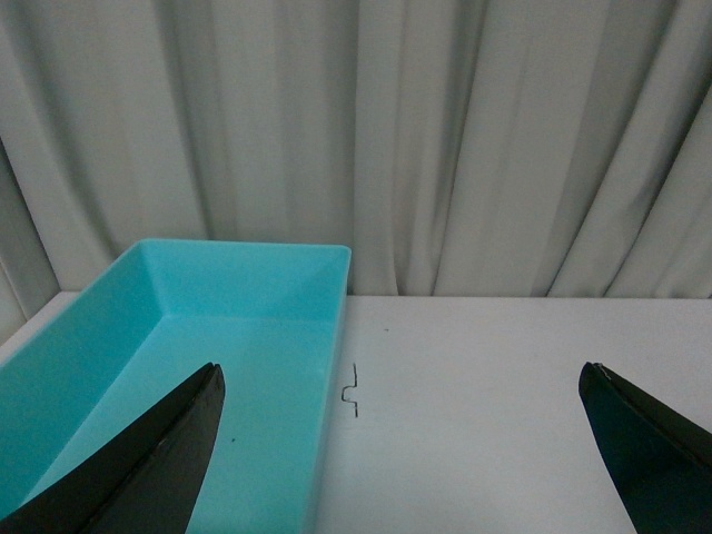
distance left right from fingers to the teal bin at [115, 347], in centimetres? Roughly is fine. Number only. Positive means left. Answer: 26
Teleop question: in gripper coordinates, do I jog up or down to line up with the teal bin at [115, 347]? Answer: down
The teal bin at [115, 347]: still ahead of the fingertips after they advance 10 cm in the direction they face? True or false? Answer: True
